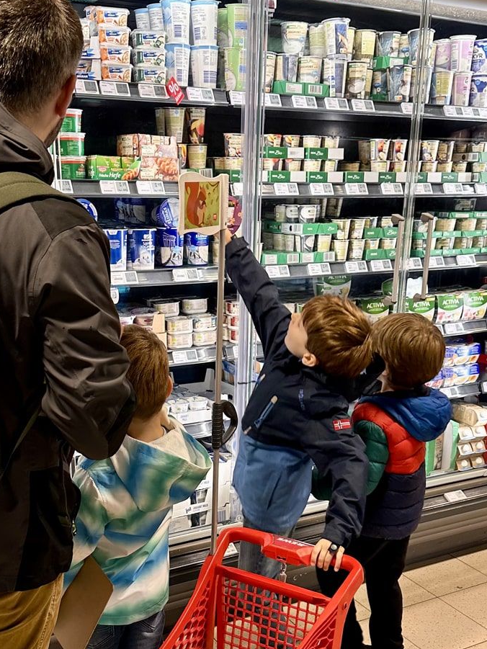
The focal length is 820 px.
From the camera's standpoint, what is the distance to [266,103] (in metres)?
2.93

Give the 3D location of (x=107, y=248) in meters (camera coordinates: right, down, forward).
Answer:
(-0.23, -0.13, 1.44)

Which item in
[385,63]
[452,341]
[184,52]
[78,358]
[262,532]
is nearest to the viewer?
[78,358]

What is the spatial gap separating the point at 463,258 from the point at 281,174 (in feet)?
3.78

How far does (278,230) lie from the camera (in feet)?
10.7

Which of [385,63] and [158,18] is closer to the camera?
[158,18]

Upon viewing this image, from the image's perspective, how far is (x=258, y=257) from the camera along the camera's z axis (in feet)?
9.96

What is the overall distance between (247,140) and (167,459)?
4.74 ft

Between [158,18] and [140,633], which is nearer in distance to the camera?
[140,633]

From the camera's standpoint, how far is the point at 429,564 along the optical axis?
345 cm

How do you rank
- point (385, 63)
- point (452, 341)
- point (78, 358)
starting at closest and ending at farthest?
point (78, 358), point (385, 63), point (452, 341)

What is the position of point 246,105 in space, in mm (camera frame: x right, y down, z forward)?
(8, -731, 2871)

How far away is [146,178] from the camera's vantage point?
2.77 m

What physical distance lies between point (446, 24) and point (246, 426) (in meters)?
2.22

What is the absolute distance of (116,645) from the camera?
6.42 feet

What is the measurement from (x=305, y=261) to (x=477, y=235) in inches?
40.5

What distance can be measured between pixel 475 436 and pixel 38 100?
2960 millimetres

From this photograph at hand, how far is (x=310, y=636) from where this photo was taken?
1660mm

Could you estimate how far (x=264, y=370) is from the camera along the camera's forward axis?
242cm

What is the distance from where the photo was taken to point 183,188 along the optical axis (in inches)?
85.6

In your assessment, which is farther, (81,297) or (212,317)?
(212,317)

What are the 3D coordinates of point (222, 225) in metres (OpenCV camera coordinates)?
(-0.06, -0.27, 2.31)

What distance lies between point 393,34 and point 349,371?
1.67 meters
